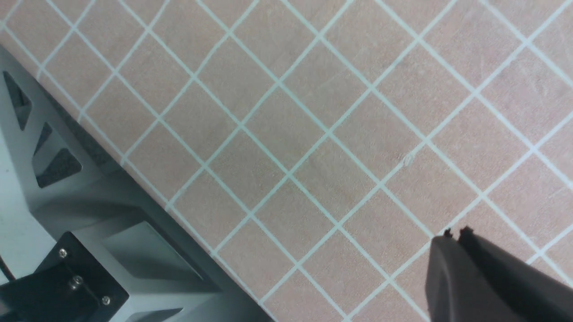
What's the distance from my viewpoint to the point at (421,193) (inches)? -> 10 in
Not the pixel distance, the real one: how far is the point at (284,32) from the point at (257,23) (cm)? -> 2 cm
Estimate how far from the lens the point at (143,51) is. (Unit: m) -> 0.30 m
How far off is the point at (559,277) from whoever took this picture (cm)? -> 25 cm
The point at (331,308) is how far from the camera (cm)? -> 28 cm
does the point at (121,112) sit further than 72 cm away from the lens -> No
